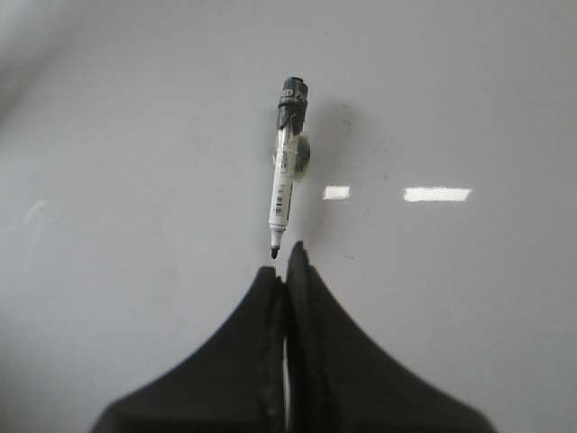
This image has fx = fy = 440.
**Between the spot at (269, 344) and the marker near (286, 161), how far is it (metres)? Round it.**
approximately 0.24 m

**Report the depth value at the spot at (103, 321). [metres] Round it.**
approximately 0.34 m

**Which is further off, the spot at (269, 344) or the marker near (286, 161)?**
the marker near (286, 161)

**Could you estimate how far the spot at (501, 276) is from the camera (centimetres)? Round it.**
approximately 34 cm

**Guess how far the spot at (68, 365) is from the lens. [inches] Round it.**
approximately 13 in

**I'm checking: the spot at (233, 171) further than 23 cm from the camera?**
yep

